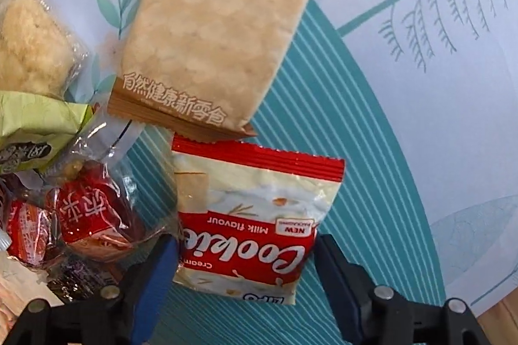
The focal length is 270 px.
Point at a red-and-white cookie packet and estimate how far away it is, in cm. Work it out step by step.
Location: (259, 213)
Edges: (177, 209), (316, 233)
Apparent size = sqrt((316 - 177)^2 + (233 - 209)^2) = 141 px
Real size: about 5.8 cm
Distance = focal length * real size / apparent size = 270 * 5.8 / 141 = 11.1 cm
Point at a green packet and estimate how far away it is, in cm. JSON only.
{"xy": [16, 134], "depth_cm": 6.8}
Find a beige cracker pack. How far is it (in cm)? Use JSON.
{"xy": [228, 11], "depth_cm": 7.6}
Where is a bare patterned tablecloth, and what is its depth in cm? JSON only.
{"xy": [465, 63], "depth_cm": 8.0}
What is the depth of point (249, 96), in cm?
8.6
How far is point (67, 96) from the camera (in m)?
0.106
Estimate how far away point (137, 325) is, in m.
0.066
